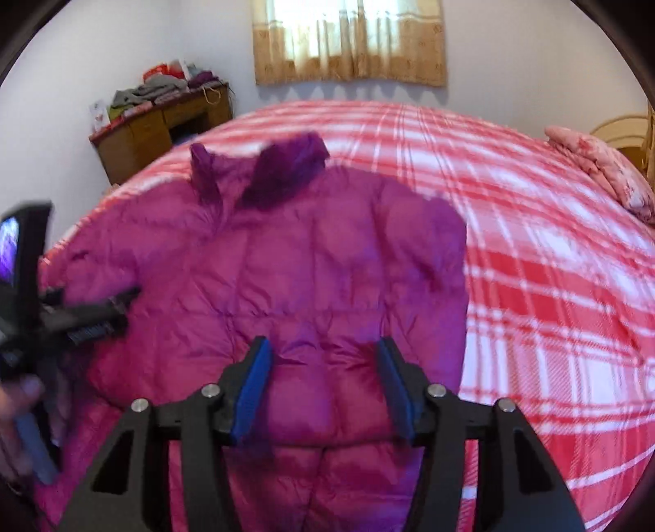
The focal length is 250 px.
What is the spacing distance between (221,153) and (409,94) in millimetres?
1758

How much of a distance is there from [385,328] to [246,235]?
12.8 cm

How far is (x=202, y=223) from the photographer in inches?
9.41

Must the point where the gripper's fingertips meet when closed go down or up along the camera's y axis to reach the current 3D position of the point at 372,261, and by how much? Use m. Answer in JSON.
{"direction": "up", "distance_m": 0.047}

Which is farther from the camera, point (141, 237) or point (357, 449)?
point (141, 237)

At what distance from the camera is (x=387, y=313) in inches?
5.23

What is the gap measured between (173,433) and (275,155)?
0.22 m

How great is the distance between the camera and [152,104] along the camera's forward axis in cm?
110.1

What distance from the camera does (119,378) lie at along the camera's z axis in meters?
0.11

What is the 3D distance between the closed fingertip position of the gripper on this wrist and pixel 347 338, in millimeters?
15

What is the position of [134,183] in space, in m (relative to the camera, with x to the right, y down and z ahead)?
(-0.420, -0.217, 0.425)

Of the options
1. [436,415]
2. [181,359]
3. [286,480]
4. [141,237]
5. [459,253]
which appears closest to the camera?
[436,415]

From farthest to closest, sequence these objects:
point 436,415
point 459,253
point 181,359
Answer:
point 459,253 > point 181,359 > point 436,415

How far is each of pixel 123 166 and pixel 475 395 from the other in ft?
6.67

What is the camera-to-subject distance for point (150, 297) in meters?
0.16

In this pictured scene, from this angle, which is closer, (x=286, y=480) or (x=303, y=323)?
(x=286, y=480)

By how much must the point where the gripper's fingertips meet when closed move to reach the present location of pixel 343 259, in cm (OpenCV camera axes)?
(1.4, -4.8, 2.6)

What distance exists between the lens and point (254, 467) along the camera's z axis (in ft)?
0.29

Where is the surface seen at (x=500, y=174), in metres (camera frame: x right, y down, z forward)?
(0.310, -0.178, 0.320)

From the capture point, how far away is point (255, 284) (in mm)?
153

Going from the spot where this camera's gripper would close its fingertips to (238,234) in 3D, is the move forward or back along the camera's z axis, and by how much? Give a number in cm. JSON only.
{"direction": "forward", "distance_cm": 6.8}

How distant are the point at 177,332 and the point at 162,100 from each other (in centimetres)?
198.8

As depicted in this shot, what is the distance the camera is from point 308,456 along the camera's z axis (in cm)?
9.4

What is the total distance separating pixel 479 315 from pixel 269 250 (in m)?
0.16

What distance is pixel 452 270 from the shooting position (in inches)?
5.51

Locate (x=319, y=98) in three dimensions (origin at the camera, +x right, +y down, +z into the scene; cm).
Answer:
(-0.6, -149.2, 169.7)

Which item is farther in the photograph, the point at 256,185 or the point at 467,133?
the point at 467,133
